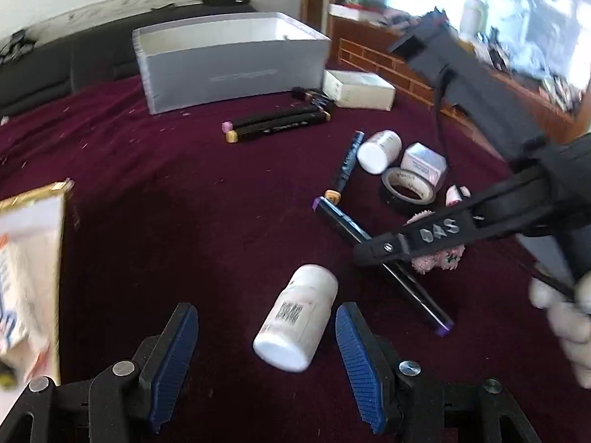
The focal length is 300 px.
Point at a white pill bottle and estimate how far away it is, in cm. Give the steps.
Pixel: (296, 317)
Edge pixels: (274, 303), (324, 331)
Apparent size = √((324 − 274)² + (331 − 303)²) = 57 px
Physical size ≈ 3.1 cm
Depth = focal length × physical size ÷ apparent size = 300 × 3.1 ÷ 57 = 16.3 cm
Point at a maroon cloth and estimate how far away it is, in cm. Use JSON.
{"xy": [165, 206], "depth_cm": 25.3}
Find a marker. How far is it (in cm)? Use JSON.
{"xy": [420, 295], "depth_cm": 18.4}
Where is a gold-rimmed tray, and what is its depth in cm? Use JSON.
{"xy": [17, 206], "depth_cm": 20.3}
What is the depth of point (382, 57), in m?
0.958
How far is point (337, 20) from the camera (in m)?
1.101
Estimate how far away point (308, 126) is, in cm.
36.7
